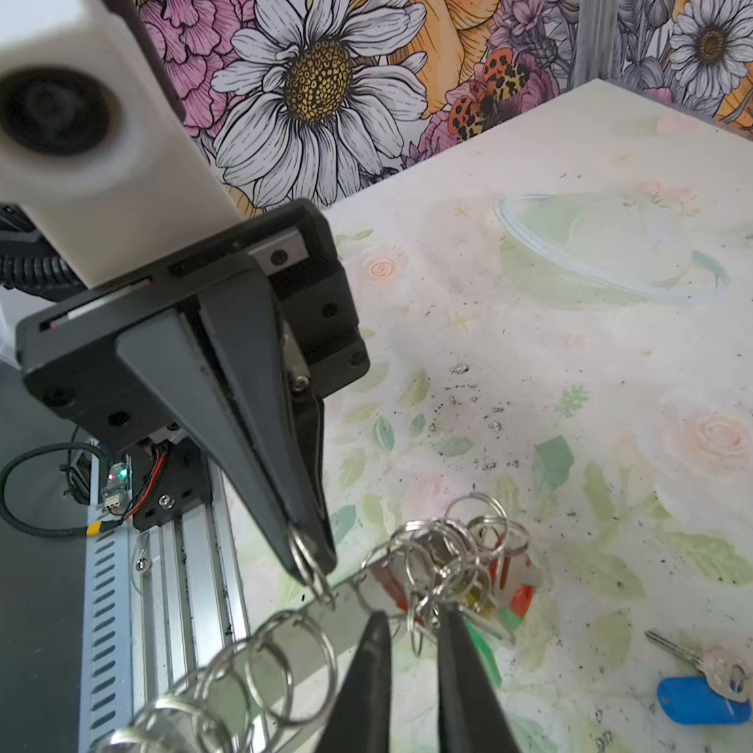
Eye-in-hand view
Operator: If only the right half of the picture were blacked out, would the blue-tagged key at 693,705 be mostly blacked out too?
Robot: yes
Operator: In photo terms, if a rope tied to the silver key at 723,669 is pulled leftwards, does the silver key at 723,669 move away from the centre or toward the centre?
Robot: toward the centre
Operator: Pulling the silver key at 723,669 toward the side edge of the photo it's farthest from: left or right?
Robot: left
